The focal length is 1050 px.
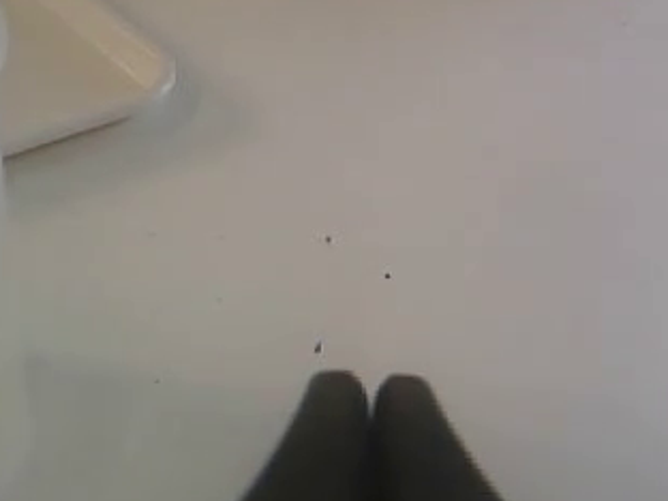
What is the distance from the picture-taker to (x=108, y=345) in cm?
35.2

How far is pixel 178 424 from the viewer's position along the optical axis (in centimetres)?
32.9

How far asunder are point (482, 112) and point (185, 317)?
186mm

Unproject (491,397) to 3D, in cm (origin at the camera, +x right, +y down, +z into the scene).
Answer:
(5.2, 4.8, 34.7)

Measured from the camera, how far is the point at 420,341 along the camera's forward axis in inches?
14.32

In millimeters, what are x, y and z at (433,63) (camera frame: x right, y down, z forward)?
(48, -91, 508)

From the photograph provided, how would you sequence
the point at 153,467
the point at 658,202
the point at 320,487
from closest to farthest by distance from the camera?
the point at 320,487 → the point at 153,467 → the point at 658,202

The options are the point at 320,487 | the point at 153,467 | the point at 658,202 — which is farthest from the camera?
the point at 658,202

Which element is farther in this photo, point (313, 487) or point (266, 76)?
point (266, 76)

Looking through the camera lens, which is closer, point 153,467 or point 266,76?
point 153,467

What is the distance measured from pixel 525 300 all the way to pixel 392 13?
21.7 centimetres

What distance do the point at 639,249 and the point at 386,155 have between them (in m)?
0.111

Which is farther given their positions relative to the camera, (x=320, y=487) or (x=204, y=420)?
(x=204, y=420)

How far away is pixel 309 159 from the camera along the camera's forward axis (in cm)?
43.9

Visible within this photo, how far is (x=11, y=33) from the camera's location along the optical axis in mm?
493

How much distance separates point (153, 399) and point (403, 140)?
0.176 metres

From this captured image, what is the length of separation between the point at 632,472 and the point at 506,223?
12.1cm

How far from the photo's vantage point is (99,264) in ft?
1.250

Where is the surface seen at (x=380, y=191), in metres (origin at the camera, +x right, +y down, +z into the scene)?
(0.019, -0.024, 0.426)

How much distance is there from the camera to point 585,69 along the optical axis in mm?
515

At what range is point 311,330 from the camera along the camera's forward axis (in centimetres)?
36.4

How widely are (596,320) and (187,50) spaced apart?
23.6 centimetres

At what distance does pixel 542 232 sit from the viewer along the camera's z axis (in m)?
0.415
